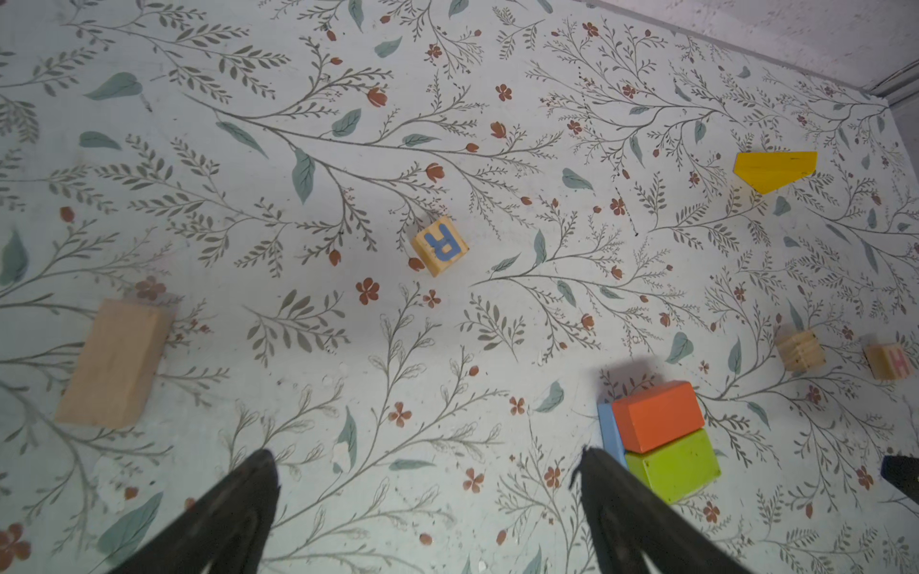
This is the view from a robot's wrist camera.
[request] Suppose the lime-green block at [674, 464] and the yellow wedge at [773, 169] traded spots. Would the lime-green block at [674, 464] then be nearer the camera than the yellow wedge at [773, 169]?
a) yes b) no
[reply] b
[request] Would turning the camera right reduce the error in centring the yellow wedge at [773, 169]?
a) no b) yes
[reply] b
[request] If this image had been mistakenly mirrored left-to-right, on which side of the yellow wedge at [773, 169] would the tan block at [114, 362] appear, left or right?
a) left b) right
[reply] b
[request] Were both items moved onto the same ray from the camera without changing their distances, which would be the occluder, the lime-green block at [674, 464] or the yellow wedge at [773, 169]?
a) the yellow wedge b) the lime-green block
[reply] b
[request] From the camera's view, if a tape measure were pulled out from the lime-green block at [674, 464] to reach the gripper, which way would it extend, right or left?
a) right b) left
[reply] b
[request] Leave the rightmost of the two items and take the other. Which one gets taken, the lime-green block at [674, 464] or the tan block at [114, 362]?
a) the tan block b) the lime-green block
[reply] a
